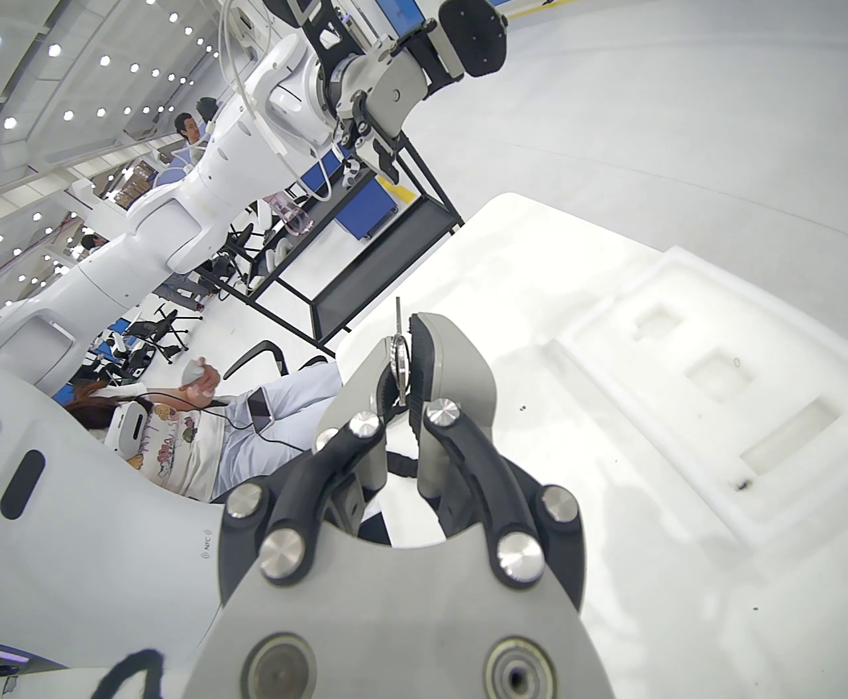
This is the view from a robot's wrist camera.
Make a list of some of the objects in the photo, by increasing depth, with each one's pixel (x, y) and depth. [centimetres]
smartphone: [258, 406]; 97.5 cm
black metal cart: [432, 216]; 134.0 cm
black office chair: [151, 332]; 395.3 cm
black office chair: [133, 363]; 428.5 cm

